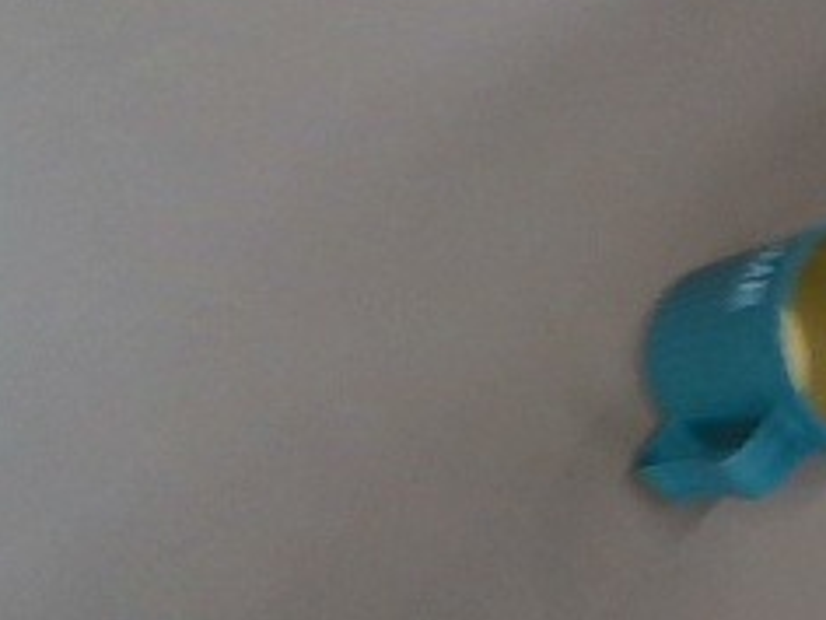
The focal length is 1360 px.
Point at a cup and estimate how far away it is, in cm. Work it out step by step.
Location: (824, 341)
Opposite edges: (761, 247), (825, 454)
Size in pixels = sqrt((825 - 761)^2 + (454 - 247)^2) = 217 px
Physical size ≈ 7.4 cm
Depth = focal length * physical size / size in pixels = 1360 * 7.4 / 217 = 46.4 cm
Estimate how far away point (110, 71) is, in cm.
44.3
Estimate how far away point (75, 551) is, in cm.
41.6
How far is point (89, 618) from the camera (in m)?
0.415
